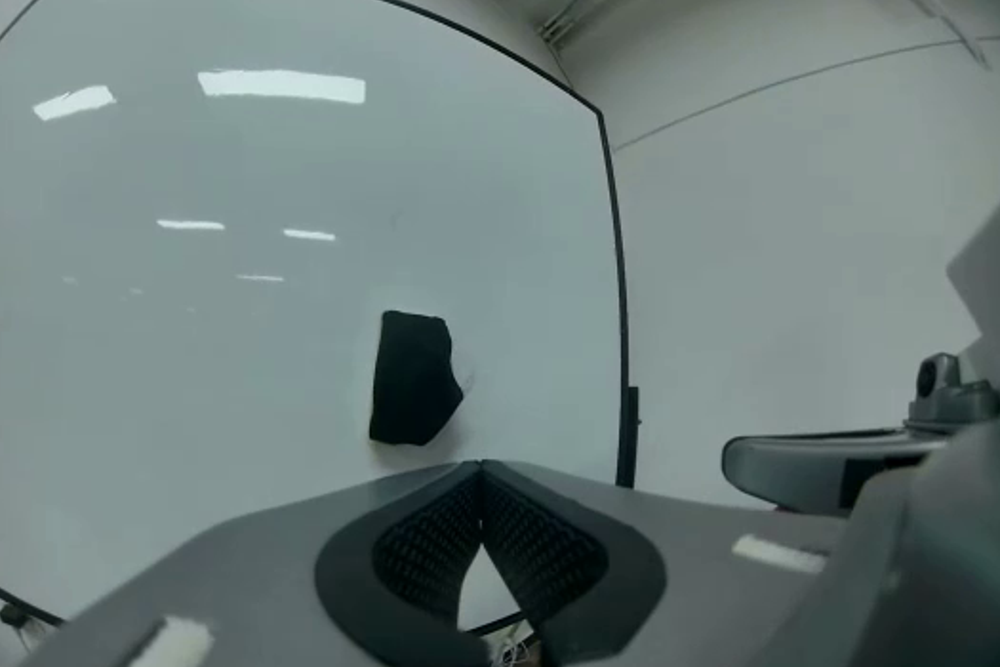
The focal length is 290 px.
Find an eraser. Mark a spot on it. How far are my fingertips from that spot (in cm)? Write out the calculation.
Where the fingertips would meet: at (504, 457), depth: about 11.0 cm
Eraser: at (414, 380), depth: about 22.7 cm
Ahead = object depth - fingertip depth = 22.7 - 11.0 = 11.7 cm
Right of the fingertips: about -6.5 cm
Down from the fingertips: about -0.9 cm
Total distance = sqrt(ahead^2 + right^2 + down^2) = sqrt(11.7^2 + (-6.5)^2 + (-0.9)^2) = 13.4 cm
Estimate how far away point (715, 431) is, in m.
0.715
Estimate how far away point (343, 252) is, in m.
0.238
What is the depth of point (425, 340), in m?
0.238
